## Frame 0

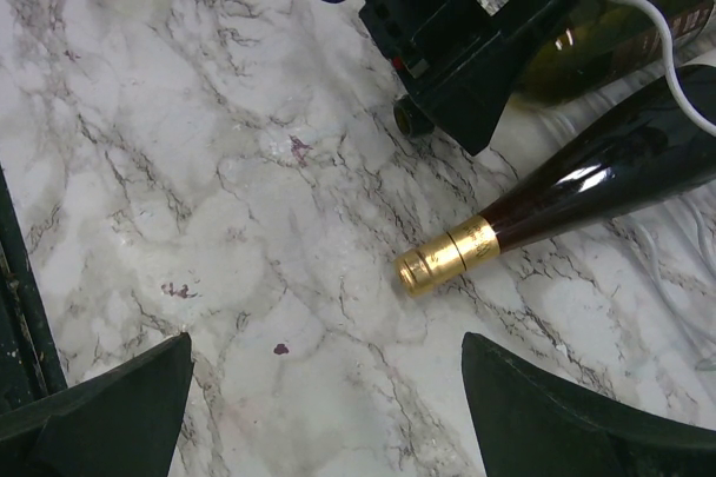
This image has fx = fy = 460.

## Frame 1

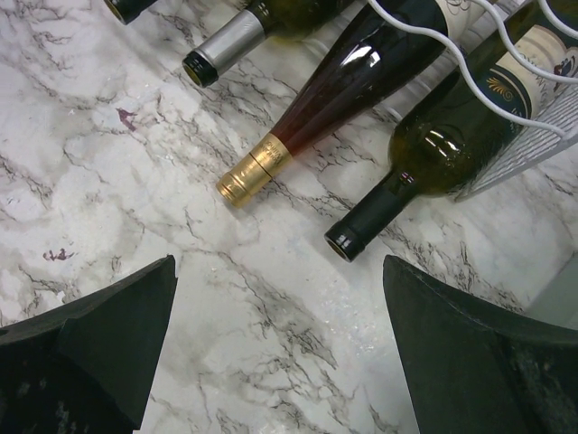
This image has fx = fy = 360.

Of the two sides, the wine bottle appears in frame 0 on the right.
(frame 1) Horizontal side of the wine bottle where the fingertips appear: left
